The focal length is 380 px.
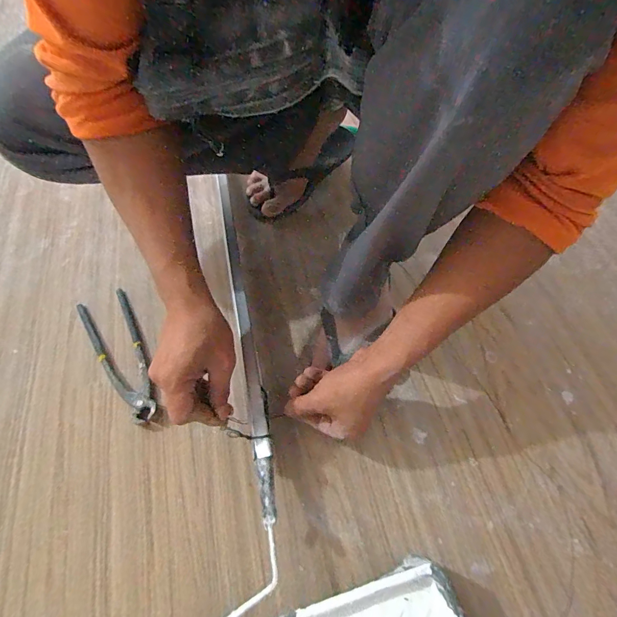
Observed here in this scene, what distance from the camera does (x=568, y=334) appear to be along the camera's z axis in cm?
60.0

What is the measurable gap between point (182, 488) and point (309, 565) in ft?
0.557

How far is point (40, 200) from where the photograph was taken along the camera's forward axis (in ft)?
2.200

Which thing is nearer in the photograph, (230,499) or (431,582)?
(431,582)

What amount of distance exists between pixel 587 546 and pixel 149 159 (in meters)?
0.634

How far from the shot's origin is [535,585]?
41.6 cm

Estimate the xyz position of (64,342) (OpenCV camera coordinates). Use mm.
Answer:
(-349, 49, 540)

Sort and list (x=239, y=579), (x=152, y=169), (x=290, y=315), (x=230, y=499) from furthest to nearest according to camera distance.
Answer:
1. (x=290, y=315)
2. (x=230, y=499)
3. (x=239, y=579)
4. (x=152, y=169)

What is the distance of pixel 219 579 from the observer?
1.335ft

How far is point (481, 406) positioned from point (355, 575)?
26.7 centimetres

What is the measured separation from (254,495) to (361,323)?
0.820 feet

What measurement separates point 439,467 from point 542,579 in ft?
0.487

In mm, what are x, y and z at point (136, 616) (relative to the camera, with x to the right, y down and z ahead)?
(-177, 317, 389)

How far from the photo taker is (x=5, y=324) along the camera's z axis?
0.549 metres

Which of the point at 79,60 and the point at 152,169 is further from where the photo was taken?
the point at 152,169

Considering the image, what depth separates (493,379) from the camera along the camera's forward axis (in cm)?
54.1

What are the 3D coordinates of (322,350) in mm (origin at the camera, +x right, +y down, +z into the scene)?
(18, 56, 505)

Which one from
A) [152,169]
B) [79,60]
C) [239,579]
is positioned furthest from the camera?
[239,579]

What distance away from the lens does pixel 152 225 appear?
0.369m

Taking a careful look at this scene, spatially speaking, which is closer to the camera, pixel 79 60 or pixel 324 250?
pixel 79 60

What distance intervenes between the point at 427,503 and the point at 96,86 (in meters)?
0.542

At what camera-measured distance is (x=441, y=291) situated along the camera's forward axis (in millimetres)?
369

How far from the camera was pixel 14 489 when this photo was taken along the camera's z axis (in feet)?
1.448
